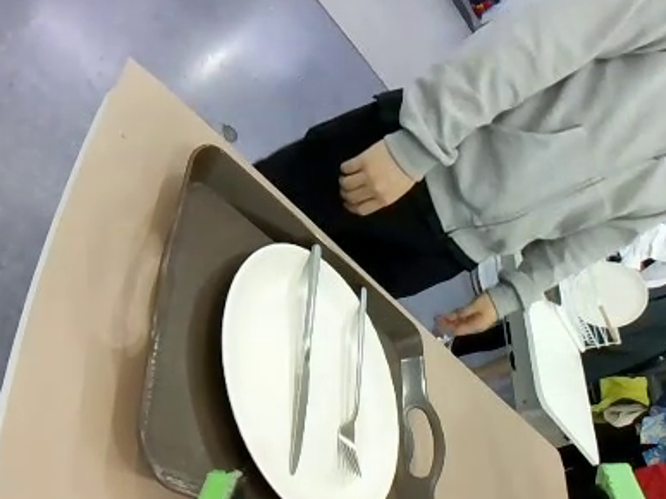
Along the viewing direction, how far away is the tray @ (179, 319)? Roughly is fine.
0.45 m.
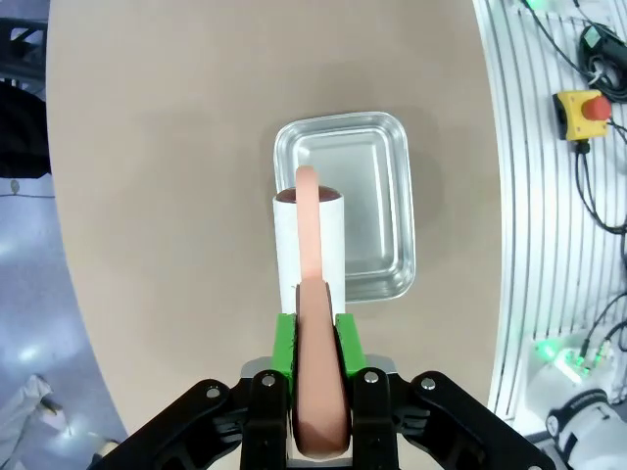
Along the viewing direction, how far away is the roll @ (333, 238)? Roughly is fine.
0.20 m.
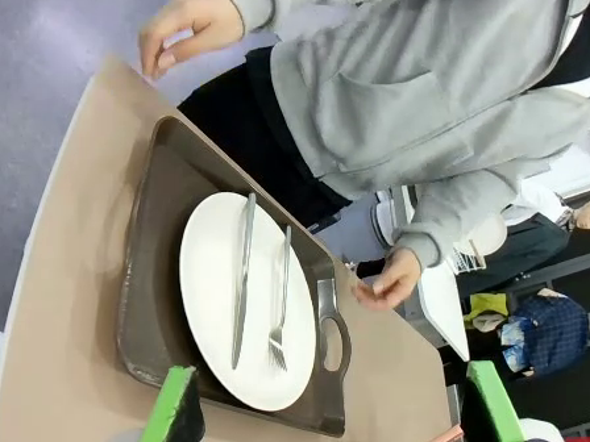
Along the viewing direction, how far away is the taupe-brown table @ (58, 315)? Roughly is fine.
0.34 m.
